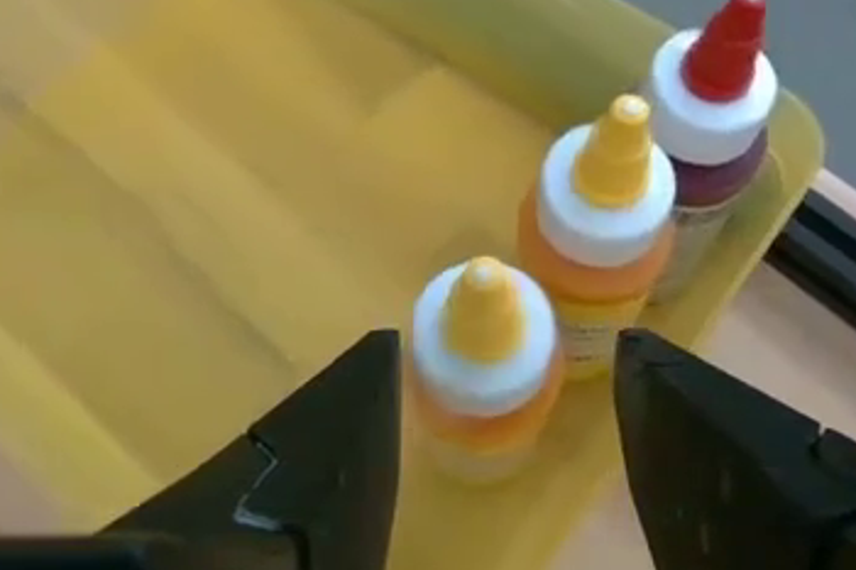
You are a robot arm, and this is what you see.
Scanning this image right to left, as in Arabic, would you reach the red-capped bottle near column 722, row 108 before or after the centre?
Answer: before
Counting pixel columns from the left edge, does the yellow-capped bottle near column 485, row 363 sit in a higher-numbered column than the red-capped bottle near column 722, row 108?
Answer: no
